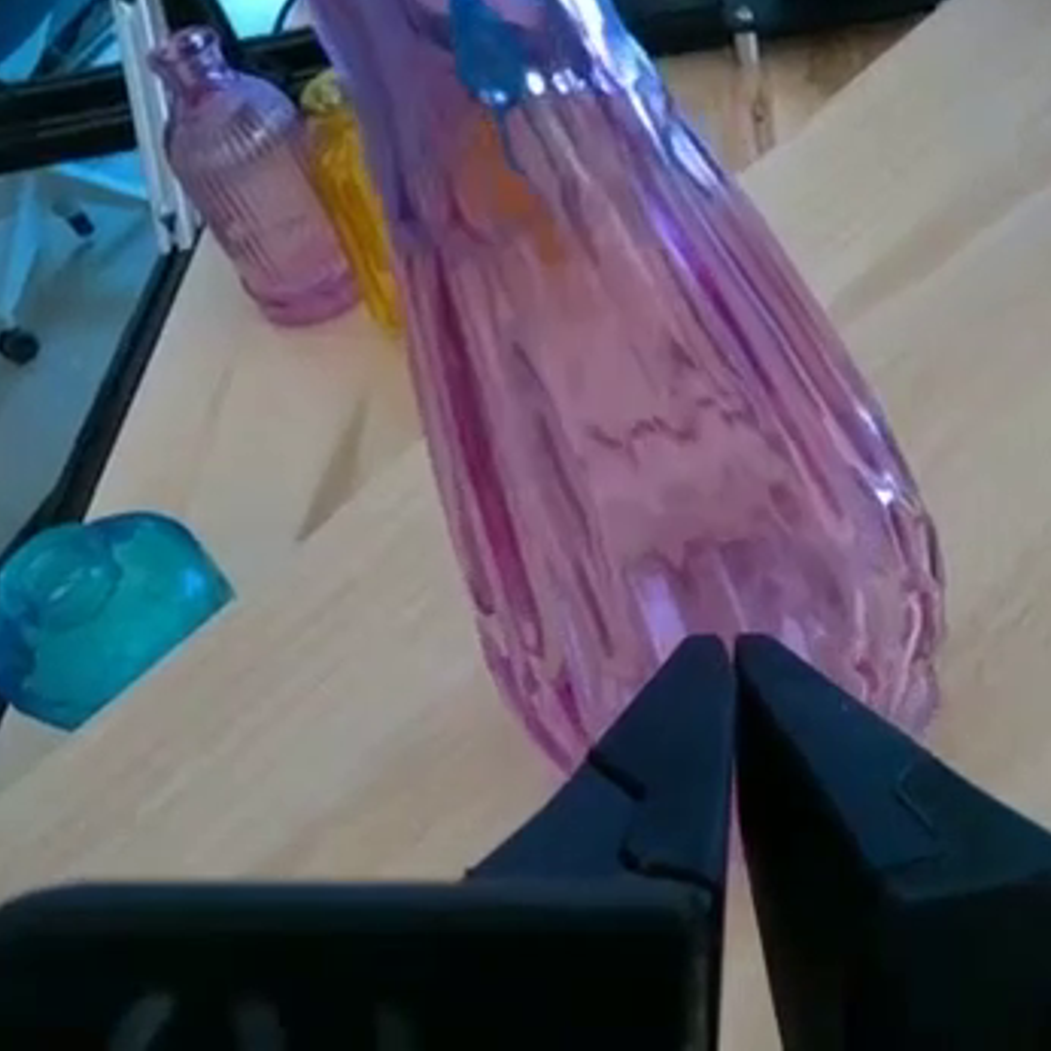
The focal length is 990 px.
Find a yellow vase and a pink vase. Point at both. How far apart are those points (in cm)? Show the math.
Yellow vase: at (338, 174), depth ≈ 40.4 cm
Pink vase: at (238, 159), depth ≈ 42.5 cm
Difference in the image plane ≈ 5.2 cm
Depth difference = 42.5 - 40.4 = 2.1 cm
Distance = √(difference in the image plane² + depth difference²) = √(5.2² + 2.1²) = 5.6 cm
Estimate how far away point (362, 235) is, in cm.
42.2
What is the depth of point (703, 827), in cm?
6.4
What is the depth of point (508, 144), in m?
0.116
